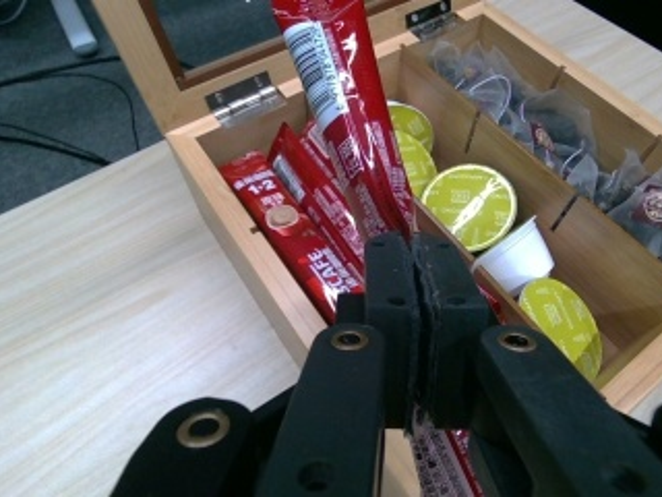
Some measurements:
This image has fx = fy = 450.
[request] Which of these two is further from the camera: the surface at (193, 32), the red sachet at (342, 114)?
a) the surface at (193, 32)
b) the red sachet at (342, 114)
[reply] a
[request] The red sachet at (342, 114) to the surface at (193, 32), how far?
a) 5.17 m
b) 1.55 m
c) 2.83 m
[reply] b
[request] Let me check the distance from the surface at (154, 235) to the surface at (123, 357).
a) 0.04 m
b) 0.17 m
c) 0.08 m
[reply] c
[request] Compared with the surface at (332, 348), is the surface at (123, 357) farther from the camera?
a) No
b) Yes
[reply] b
